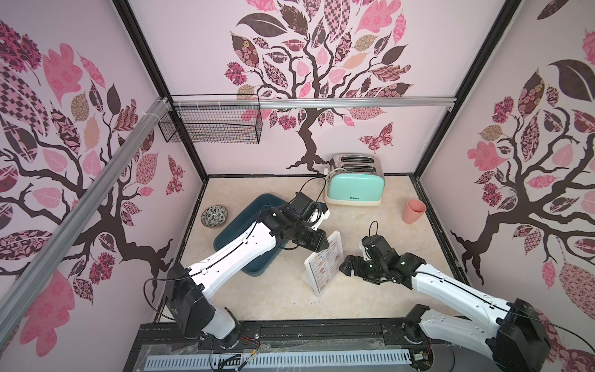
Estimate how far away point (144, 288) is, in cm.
44.5
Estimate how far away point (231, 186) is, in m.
1.20
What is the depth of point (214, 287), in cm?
43.3
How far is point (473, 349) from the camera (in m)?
0.52
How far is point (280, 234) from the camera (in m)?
0.52
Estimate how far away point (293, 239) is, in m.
0.62
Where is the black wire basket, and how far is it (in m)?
(195, 118), 0.964 m
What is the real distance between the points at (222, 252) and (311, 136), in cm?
80.0
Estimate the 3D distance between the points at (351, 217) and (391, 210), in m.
0.20
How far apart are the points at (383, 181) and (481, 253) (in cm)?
45.0
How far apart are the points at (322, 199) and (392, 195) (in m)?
0.36
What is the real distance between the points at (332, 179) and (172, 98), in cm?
74.7
